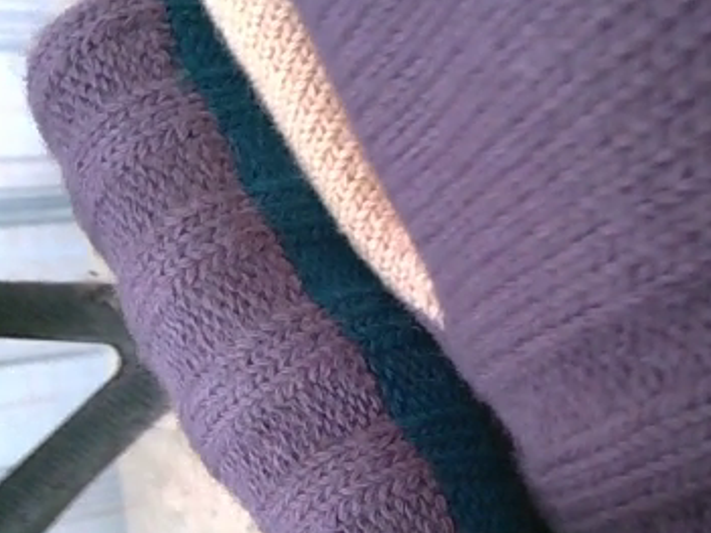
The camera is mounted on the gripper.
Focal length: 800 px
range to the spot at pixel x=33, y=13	57.6 cm
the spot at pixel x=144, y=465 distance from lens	42.7 cm
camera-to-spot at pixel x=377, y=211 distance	7.8 cm
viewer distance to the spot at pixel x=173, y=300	8.5 cm
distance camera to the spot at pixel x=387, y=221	7.7 cm
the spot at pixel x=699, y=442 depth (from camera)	5.8 cm
